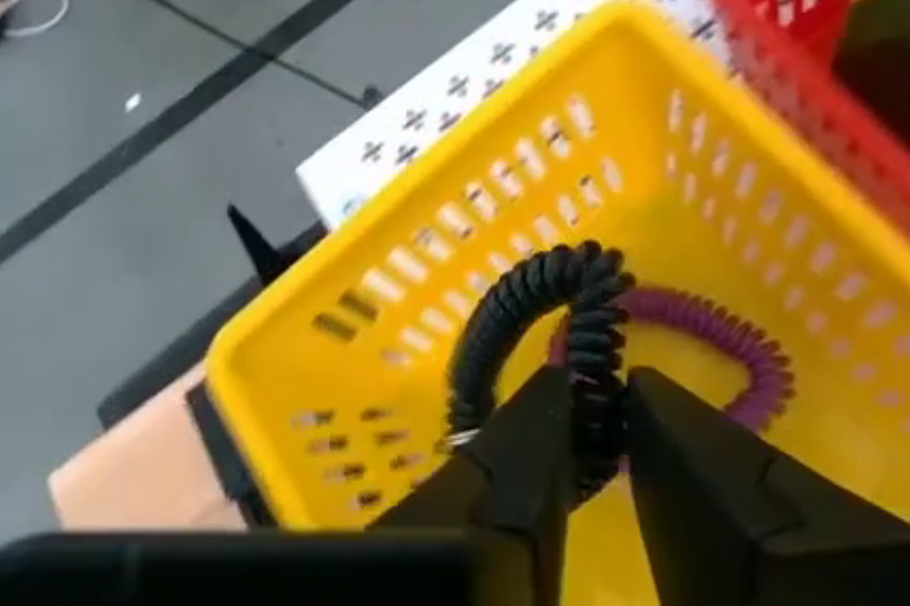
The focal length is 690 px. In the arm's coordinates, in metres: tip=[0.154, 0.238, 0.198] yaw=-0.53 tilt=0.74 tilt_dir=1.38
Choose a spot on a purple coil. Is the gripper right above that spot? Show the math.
Purple coil: at (726, 345)
Where the gripper would land: (602, 402)
Offset right in the picture: about 0.019 m
Offset up in the picture: about 0.021 m
Picture right, in the arm's axes = (cos(yaw), sin(yaw)) = (cos(-0.53), sin(-0.53)) = (0.863, -0.506)
Picture up, in the arm's axes = (-sin(yaw), cos(yaw)) = (0.506, 0.863)
Move = offset right * picture right + offset up * picture up = 0.019 * (0.863, -0.506) + 0.021 * (0.506, 0.863) = (0.027, 0.009) m
New position = tip + move = (0.154, 0.238) + (0.027, 0.009) = (0.181, 0.247) m
Length of the move = sqrt(0.027^2 + 0.009^2) = 0.028 m
Lined up (within 0.02 m)? 0.028 >= 0.02, so no
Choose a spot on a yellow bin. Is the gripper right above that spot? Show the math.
Yellow bin: at (332, 351)
Where the gripper would land: (602, 402)
Offset right in the picture: about -0.066 m
Offset up in the picture: about 0.018 m
Picture right, in the arm's axes = (cos(yaw), sin(yaw)) = (cos(-0.53), sin(-0.53)) = (0.863, -0.506)
Picture up, in the arm's axes = (-sin(yaw), cos(yaw)) = (0.506, 0.863)
Move = offset right * picture right + offset up * picture up = -0.066 * (0.863, -0.506) + 0.018 * (0.506, 0.863) = (-0.048, 0.049) m
New position = tip + move = (0.154, 0.238) + (-0.048, 0.049) = (0.106, 0.287) m
Length of the move = sqrt((-0.048)^2 + 0.049^2) = 0.069 m
Lined up (within 0.02 m)? 0.069 >= 0.02, so no
